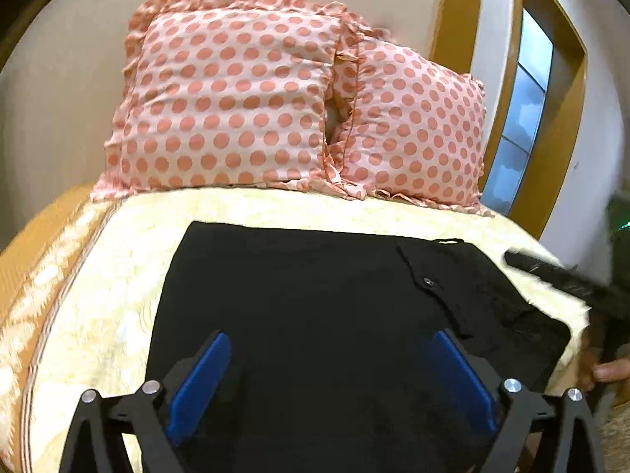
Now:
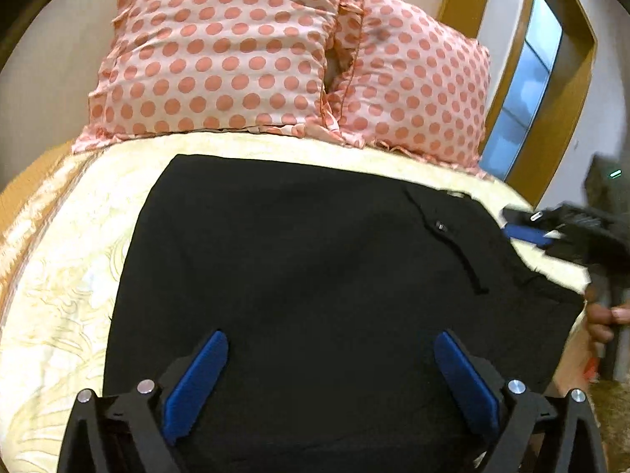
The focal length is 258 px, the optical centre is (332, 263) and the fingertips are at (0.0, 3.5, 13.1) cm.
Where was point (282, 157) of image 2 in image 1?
[286, 219]
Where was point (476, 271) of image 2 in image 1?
[458, 321]
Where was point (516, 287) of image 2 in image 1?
[503, 327]
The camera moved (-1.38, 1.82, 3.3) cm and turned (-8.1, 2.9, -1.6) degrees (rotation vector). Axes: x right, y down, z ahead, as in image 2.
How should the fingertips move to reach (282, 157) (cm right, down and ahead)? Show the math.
Same point in image 1: (286, 219)
Lens distortion: too large to triangulate
Estimated depth ≈ 31.3 cm
Right of the camera ≈ -6.6 cm
Down from the camera ≈ -13.9 cm
Offset = (right, down, depth) - fingertips = (-6.6, -13.9, 31.3) - (0.0, 3.5, 13.1) = (-6.6, -17.4, 18.2) cm
Is that point where the fingertips would close? no
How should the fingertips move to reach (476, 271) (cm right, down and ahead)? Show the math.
Same point in image 1: (458, 321)
Lens distortion: too large to triangulate
Estimated depth ≈ 18.3 cm
Right of the camera ≈ 11.5 cm
Down from the camera ≈ 0.7 cm
Offset = (right, down, depth) - fingertips = (11.5, 0.7, 18.3) - (0.0, 3.5, 13.1) = (11.5, -2.8, 5.2) cm
Is that point where the fingertips would close? no
